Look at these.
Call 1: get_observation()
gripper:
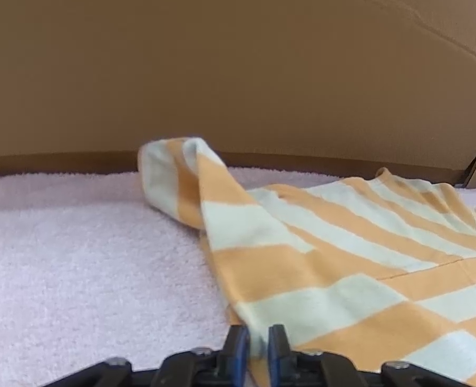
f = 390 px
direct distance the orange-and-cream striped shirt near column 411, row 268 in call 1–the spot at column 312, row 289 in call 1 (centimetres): 9.2
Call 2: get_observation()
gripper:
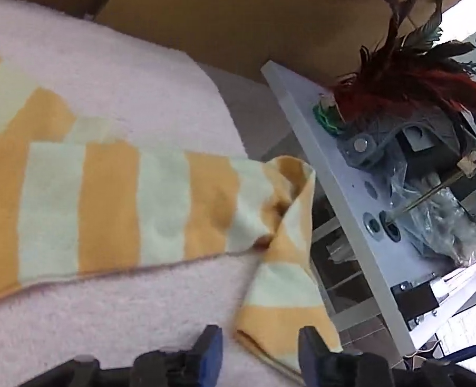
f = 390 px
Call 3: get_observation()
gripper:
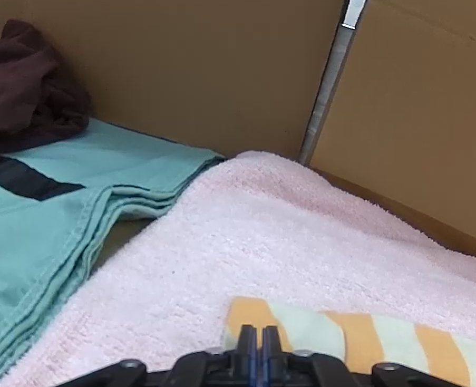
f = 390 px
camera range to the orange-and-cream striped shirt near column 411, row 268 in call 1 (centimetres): 22.9
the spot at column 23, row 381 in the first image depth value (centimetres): 12.2
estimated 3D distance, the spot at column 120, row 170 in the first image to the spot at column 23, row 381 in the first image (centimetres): 17.2
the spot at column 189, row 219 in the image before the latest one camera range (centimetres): 17.3
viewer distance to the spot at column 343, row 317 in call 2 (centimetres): 37.1
